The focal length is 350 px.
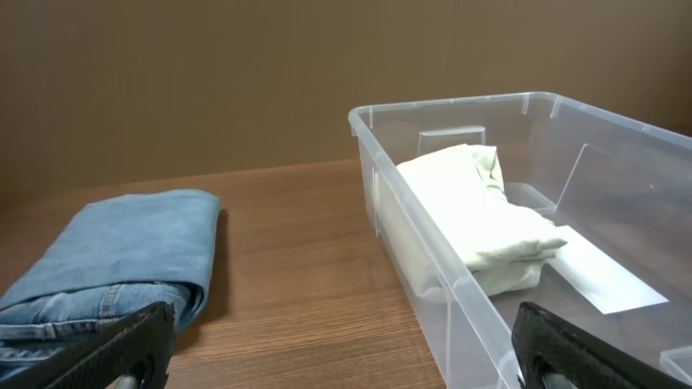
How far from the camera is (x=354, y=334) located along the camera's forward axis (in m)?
0.298

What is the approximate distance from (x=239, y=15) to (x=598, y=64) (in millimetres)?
614

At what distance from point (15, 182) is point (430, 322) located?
0.674 m

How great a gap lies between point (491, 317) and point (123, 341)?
0.151 metres

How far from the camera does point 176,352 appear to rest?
290mm

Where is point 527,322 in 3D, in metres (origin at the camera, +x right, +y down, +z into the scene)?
(0.046, 0.032, 0.089)

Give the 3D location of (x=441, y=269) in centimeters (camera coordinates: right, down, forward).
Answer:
(5.3, 4.2, 19.7)

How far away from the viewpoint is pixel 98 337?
0.071 meters

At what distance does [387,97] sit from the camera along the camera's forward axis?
0.588 metres

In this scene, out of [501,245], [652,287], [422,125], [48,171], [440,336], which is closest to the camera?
[440,336]

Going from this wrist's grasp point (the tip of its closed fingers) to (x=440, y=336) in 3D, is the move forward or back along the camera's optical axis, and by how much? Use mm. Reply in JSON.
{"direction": "forward", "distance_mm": 155}

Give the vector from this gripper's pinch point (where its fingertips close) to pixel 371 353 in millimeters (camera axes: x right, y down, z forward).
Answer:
(20, 94, 186)

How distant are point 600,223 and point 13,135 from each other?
0.816 m

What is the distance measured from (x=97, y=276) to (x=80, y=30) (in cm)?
36.4

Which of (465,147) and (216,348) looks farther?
(465,147)

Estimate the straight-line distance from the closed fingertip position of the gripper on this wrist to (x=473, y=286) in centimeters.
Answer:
11.1

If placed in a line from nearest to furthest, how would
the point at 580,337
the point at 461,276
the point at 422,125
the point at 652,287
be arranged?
the point at 580,337 < the point at 461,276 < the point at 652,287 < the point at 422,125

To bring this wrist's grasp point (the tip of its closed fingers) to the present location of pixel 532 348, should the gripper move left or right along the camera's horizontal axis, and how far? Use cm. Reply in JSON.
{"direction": "right", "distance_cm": 4.7}

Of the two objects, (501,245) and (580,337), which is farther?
(501,245)

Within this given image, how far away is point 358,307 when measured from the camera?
1.066 ft

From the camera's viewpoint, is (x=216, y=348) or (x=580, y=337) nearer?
(x=580, y=337)

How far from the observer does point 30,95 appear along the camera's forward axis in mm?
502

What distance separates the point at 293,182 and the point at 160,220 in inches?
8.40

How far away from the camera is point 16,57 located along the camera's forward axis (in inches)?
18.76

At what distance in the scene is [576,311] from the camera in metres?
0.307

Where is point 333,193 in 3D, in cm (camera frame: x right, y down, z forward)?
(-2.2, -0.2, 52.0)

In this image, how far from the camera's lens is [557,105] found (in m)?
0.440
